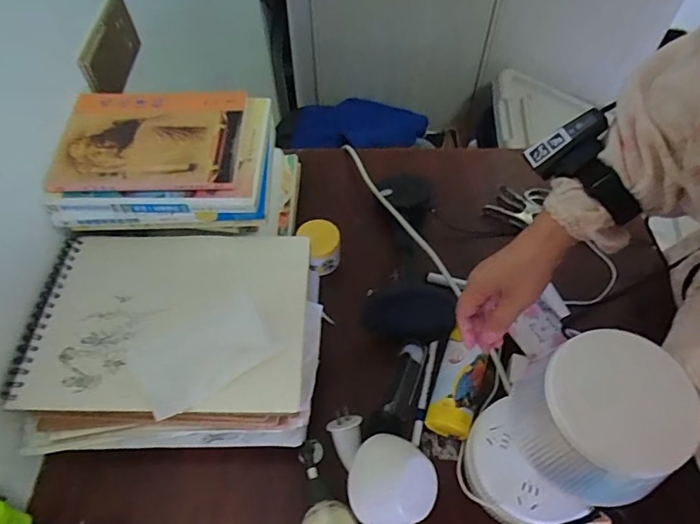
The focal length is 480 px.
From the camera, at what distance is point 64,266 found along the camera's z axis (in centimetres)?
57.2

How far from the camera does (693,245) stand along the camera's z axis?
619 mm

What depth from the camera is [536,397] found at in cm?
51.0

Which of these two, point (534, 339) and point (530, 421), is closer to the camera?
point (530, 421)

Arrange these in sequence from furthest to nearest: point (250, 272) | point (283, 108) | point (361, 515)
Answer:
point (283, 108) → point (250, 272) → point (361, 515)

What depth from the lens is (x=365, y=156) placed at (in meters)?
0.797

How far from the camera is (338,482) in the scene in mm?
522

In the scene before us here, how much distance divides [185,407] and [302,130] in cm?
95.4

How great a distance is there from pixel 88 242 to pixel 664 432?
2.005 ft

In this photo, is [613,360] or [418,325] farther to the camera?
[418,325]

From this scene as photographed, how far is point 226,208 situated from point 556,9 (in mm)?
984

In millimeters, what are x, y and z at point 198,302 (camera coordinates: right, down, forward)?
(-169, 46, 542)

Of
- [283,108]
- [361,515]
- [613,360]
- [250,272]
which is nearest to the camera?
[613,360]

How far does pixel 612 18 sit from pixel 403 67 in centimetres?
54.9

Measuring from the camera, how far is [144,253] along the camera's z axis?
1.927ft

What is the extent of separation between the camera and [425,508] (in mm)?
464

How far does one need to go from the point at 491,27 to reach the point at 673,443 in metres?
1.074

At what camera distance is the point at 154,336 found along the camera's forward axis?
0.516 m

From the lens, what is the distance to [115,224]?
56.7cm

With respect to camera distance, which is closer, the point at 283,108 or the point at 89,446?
the point at 89,446

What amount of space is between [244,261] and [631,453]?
0.421 meters

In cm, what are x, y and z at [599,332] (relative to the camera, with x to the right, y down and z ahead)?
(18.2, 5.1, 35.3)

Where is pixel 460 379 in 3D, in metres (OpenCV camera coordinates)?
(0.124, 0.132, 0.547)
